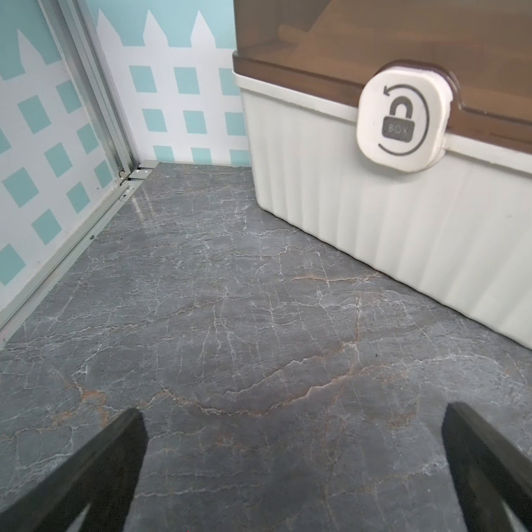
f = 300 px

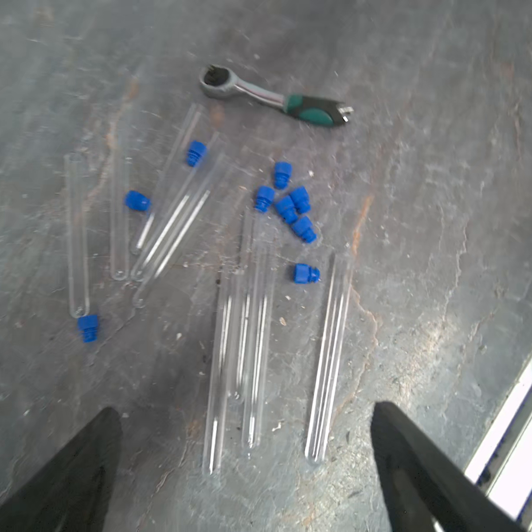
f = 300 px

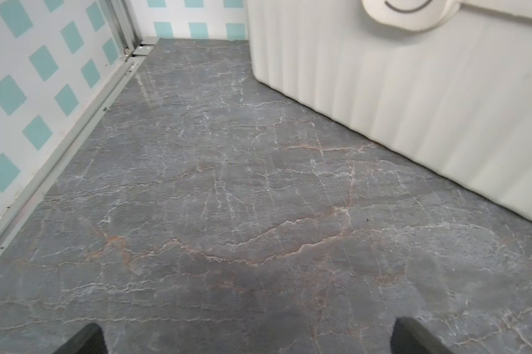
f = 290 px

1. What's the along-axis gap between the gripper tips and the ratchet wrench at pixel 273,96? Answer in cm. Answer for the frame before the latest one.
26.7 cm in the pointing direction.
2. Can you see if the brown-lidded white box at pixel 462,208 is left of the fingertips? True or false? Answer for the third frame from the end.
False.
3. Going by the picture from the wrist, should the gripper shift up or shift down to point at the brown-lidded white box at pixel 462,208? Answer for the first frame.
Move the hand up.
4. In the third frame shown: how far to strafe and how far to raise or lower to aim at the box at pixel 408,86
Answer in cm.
11.2 cm to the right and 5.3 cm up, then it's aligned.
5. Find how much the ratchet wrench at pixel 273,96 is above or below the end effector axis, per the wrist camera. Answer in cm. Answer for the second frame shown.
Roughly 8.9 cm up.
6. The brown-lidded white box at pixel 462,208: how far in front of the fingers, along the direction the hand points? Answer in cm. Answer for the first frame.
11.3 cm.
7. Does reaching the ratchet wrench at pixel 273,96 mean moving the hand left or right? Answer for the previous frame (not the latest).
It's right for the ratchet wrench at pixel 273,96.
